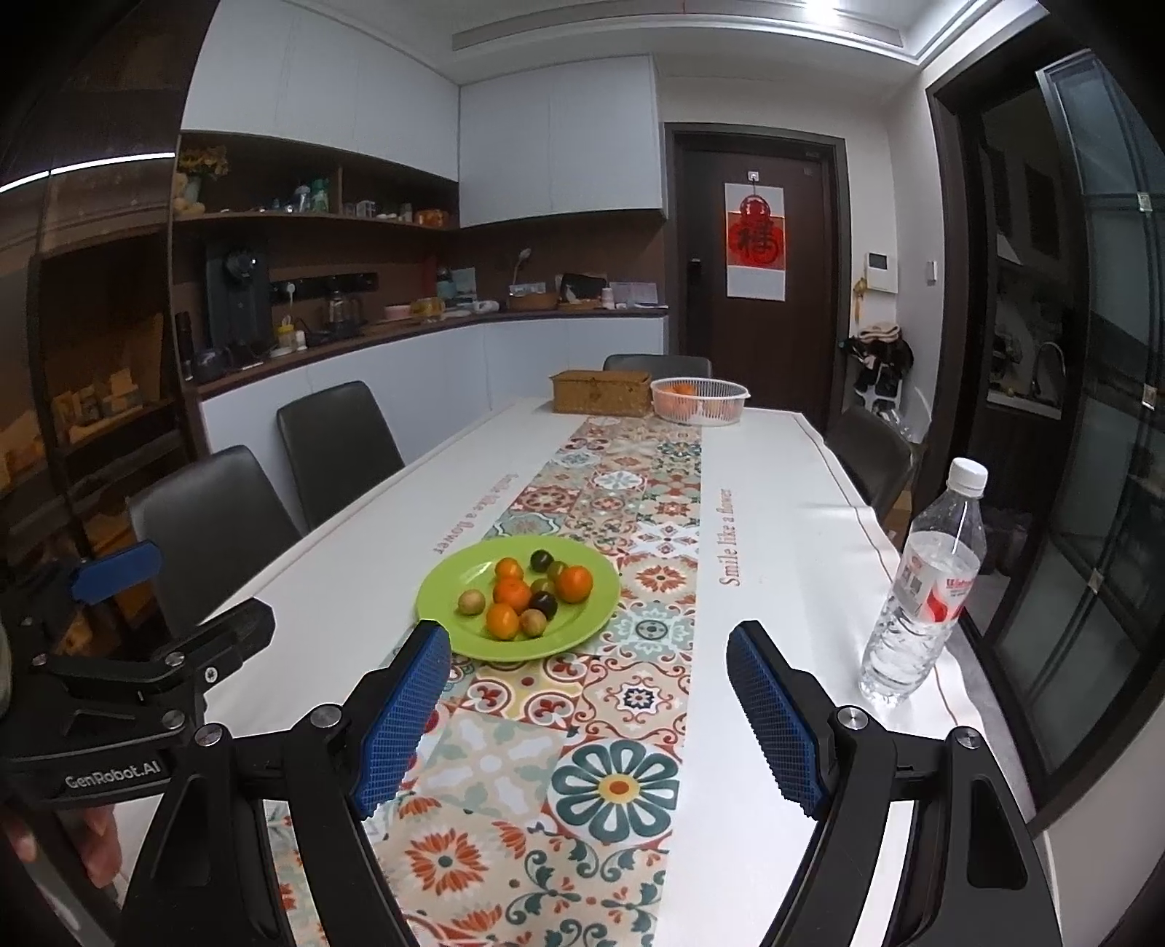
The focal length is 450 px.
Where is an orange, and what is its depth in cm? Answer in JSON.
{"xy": [499, 619], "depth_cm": 41.4}
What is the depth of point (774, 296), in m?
2.146
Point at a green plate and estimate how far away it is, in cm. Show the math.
Pixel: (471, 567)
Opposite edges: (415, 601), (619, 595)
Span in pixels = √((619 − 415)² + (601 − 595)²) = 204 px
True span ≈ 21.9 cm
Depth = focal length × true span ÷ span in pixels = 450 × 21.9 ÷ 204 = 48.3 cm
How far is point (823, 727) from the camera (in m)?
0.074
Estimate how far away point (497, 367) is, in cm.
220.5
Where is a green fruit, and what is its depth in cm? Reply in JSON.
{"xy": [544, 603], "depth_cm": 44.2}
